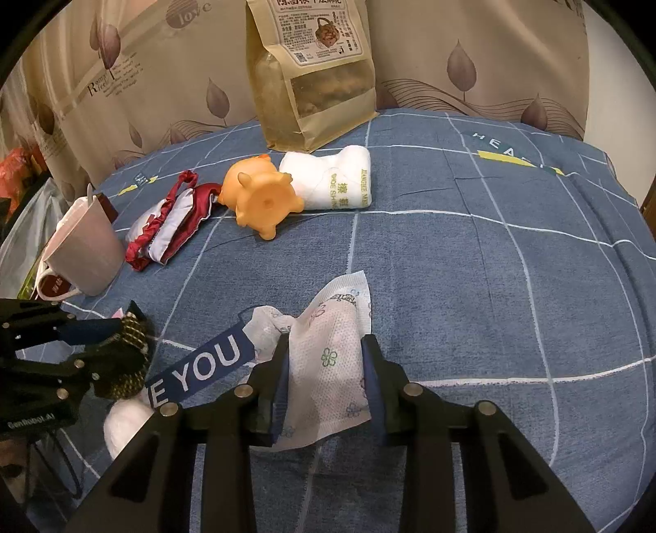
What's the distance from my viewpoint to the white floral-printed soft packet located at (328, 361)?

Roughly 104 millimetres.

What's the range from the camera to the blue checked bedspread located at (472, 287)?

Roughly 136 millimetres.

So which is further, pixel (378, 220) or pixel (409, 124)?

Pixel (409, 124).

is the camera less than 50 millimetres away from pixel (298, 420)
Answer yes or no.

No.

Pixel (185, 348) is how far from the camera?

Roughly 141 millimetres.

